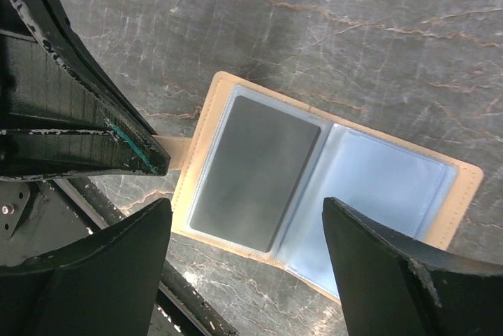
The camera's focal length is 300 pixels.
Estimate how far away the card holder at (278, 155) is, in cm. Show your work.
Real size ≈ 10.1 cm
Edges: (291, 273), (348, 121)
Size in the image = √((348 - 291)² + (273 - 121)²) = 162 px
Depth = focal length × real size / size in the image = 300 × 10.1 / 162 = 18.7 cm
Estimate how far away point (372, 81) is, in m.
0.177
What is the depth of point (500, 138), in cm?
15.4
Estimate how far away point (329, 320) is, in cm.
19.0
